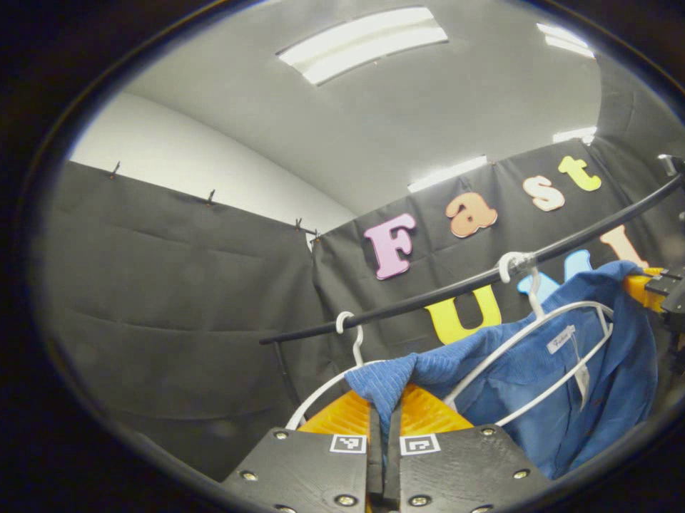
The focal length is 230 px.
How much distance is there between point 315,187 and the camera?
2624 mm

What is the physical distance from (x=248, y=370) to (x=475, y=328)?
0.93 m

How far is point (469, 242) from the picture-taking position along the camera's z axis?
889mm

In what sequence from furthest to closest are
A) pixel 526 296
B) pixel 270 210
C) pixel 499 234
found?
1. pixel 270 210
2. pixel 499 234
3. pixel 526 296

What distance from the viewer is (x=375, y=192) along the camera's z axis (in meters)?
2.82

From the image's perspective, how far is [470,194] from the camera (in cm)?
93.4

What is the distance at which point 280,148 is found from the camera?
2013 millimetres

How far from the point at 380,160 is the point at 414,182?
2.004 ft

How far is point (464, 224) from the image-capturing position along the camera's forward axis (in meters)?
0.92

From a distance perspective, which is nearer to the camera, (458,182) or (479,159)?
(458,182)

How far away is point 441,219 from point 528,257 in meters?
0.87

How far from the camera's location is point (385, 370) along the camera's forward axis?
12.1 cm

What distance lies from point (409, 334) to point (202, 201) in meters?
1.27

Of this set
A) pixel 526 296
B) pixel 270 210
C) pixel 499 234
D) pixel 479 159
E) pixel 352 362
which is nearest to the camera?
pixel 526 296

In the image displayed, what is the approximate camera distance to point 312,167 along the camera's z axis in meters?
2.33

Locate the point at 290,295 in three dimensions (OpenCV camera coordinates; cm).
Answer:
(-27.2, 22.1, 112.8)

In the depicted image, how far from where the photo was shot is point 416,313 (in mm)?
933

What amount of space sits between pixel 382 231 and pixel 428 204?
29.4 centimetres

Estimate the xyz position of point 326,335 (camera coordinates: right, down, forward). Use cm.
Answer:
(-9.3, 45.0, 108.4)

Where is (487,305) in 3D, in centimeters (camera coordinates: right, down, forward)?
(56.9, 22.5, 75.5)

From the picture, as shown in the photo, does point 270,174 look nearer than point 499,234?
No

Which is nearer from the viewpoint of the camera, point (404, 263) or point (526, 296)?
point (526, 296)

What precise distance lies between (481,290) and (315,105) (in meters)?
2.06
